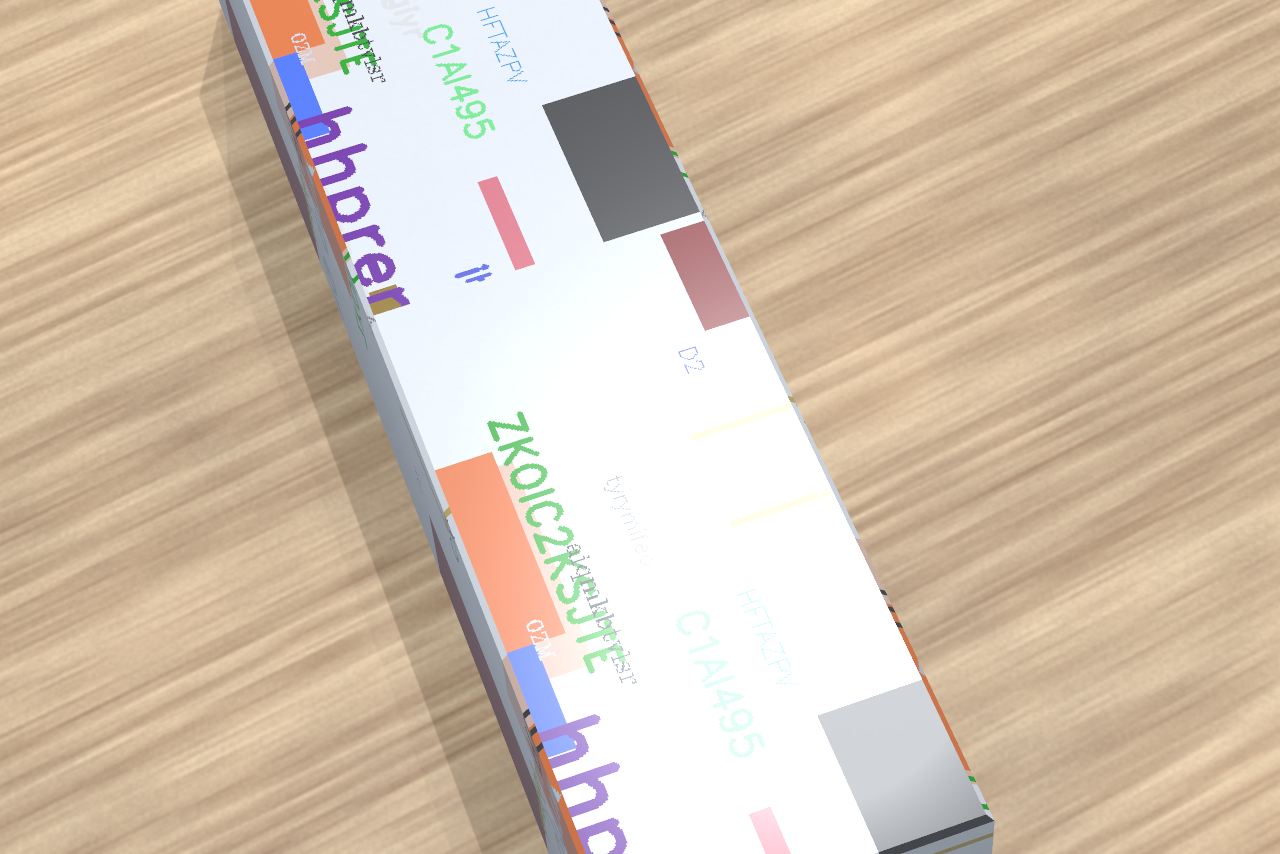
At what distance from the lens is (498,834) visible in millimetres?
445

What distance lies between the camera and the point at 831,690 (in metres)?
0.41

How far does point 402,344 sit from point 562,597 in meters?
0.05

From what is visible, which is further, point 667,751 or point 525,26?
point 525,26

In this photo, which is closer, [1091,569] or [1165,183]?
[1091,569]

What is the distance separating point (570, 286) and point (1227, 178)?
0.11 metres

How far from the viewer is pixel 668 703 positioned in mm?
414

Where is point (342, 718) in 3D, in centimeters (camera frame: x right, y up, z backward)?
(-4.0, -4.0, -45.6)

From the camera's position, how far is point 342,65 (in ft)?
1.56

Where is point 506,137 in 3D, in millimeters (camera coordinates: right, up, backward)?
(-19, 40, -466)

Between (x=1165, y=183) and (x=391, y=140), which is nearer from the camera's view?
(x=391, y=140)

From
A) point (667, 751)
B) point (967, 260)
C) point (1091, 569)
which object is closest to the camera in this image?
point (667, 751)

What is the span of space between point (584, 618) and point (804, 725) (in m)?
0.03

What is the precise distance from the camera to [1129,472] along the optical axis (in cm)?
47.2

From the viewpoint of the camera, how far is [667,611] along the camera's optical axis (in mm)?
421

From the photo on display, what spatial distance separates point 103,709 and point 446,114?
0.312ft

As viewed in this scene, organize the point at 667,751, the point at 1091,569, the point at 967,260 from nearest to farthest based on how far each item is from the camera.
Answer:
the point at 667,751, the point at 1091,569, the point at 967,260

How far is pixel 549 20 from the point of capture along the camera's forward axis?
1.567 feet

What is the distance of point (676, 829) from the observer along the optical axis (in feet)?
1.33

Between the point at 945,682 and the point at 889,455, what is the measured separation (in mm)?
38

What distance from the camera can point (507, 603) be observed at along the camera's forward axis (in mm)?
423

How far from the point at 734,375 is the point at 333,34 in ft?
0.27

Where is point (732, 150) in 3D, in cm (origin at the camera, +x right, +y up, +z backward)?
(1.4, 4.2, -50.8)
